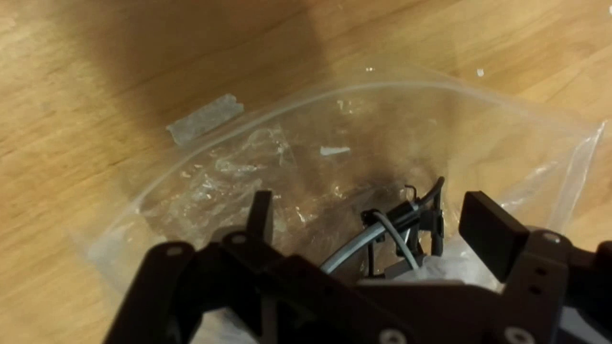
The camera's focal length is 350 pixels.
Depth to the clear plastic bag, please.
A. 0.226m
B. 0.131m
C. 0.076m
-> A
